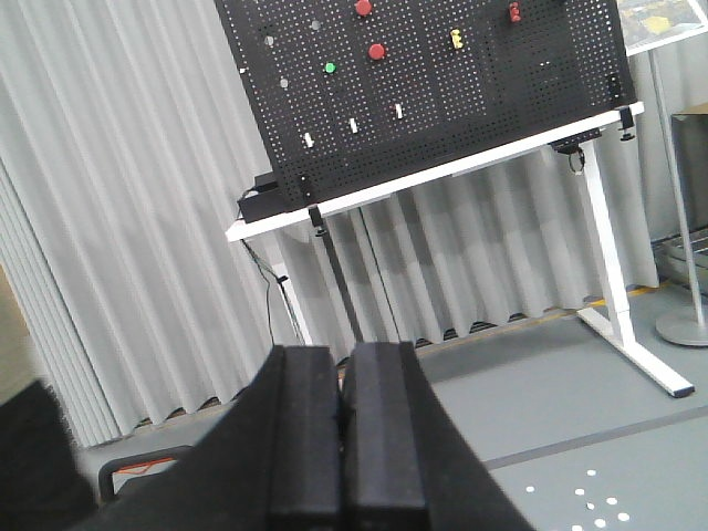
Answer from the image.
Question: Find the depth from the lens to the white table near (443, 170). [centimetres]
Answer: 144.2

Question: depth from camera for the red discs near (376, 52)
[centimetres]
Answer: 139.8

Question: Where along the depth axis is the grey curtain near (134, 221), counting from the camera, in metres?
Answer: 2.209

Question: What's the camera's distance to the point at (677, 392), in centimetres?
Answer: 154.5

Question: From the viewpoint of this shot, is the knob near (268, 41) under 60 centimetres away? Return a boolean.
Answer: False

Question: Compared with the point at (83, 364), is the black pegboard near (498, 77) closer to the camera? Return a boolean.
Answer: True

